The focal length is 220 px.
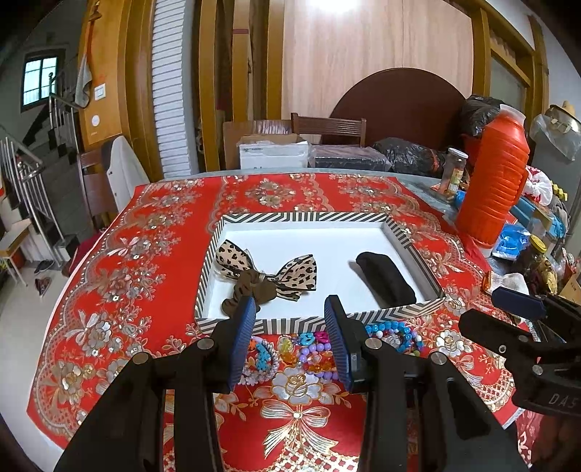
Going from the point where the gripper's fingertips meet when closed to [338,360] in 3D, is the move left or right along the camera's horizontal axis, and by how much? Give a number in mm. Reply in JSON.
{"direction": "right", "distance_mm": 20}

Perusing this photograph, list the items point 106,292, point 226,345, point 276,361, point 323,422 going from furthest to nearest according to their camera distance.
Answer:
point 106,292 > point 276,361 > point 323,422 > point 226,345

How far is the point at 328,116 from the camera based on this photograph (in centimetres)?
114.2

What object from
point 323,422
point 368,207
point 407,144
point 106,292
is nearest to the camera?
point 323,422

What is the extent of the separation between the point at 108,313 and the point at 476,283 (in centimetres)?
64.3

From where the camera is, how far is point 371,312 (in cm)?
23.8

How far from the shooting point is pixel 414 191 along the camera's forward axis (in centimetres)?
65.7

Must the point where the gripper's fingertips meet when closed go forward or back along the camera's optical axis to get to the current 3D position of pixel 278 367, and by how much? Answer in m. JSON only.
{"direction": "forward", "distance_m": 0.088}

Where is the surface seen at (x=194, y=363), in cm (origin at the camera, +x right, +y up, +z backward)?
(-3.4, -4.2, -6.5)

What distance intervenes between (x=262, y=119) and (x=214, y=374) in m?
1.155

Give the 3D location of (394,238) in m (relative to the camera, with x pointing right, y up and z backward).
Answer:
(0.198, 0.011, -0.397)

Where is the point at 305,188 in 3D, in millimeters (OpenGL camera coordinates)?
(41, 149, -594)

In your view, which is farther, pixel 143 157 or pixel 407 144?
pixel 143 157

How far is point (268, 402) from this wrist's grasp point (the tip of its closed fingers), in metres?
0.140

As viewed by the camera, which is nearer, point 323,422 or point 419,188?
point 323,422

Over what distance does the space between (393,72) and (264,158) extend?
99.4 cm

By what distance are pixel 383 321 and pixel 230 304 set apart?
0.635 feet

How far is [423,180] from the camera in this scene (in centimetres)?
76.4

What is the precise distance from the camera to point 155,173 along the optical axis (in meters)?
1.083

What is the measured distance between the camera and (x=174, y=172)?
1132mm

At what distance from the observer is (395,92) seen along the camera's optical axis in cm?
98.6

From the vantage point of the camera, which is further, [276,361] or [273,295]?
[273,295]

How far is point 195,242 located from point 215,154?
900 mm

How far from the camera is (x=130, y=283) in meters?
0.301

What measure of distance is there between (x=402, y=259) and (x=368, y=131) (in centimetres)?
106.5

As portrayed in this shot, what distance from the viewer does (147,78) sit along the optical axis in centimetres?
73.7

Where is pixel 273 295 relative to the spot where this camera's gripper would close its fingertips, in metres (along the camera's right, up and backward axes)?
(-0.022, -0.030, -0.147)
